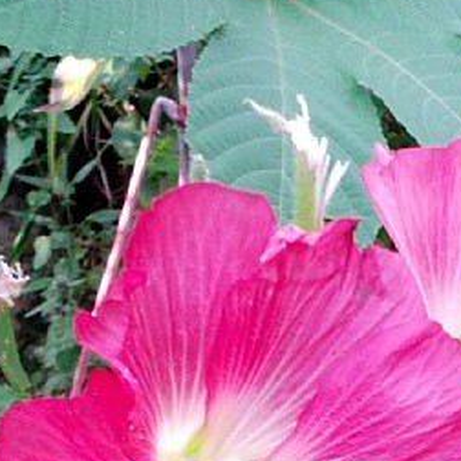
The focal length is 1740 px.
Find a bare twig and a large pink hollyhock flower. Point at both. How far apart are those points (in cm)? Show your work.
Bare twig: at (125, 222), depth ≈ 50.1 cm
Large pink hollyhock flower: at (268, 452), depth ≈ 36.3 cm
Difference across the image ≈ 7.2 cm
Depth difference = 50.1 - 36.3 = 13.8 cm
Straight-line distance = sqrt(difference across the image^2 + depth difference^2) = sqrt(7.2^2 + 13.8^2) = 15.6 cm
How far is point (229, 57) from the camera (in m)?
0.470
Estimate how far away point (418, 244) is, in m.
0.365
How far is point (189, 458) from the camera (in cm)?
36.1
